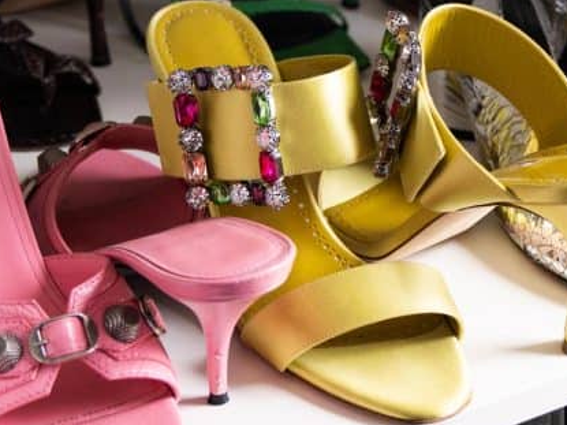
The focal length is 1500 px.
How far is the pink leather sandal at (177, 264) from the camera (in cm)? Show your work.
Edges: (50, 151), (239, 324)
True span ≈ 13.3 cm
Span in pixels = sqrt((239 - 50)^2 + (324 - 151)^2) = 256 px
Depth = focal length * true span / span in pixels = 1500 * 13.3 / 256 = 77.9 cm
